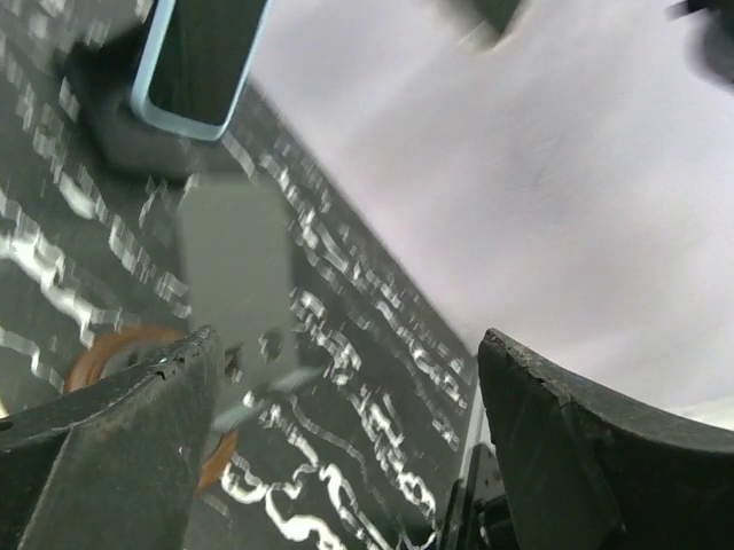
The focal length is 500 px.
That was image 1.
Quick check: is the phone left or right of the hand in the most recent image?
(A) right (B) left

(B) left

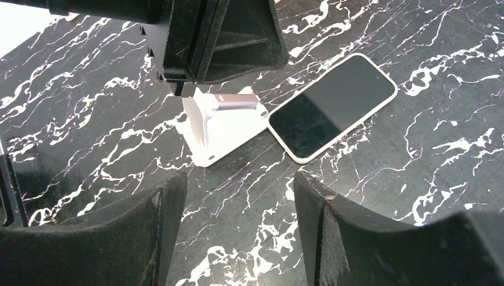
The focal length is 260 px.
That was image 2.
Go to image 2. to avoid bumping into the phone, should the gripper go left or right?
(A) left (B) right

(A) left

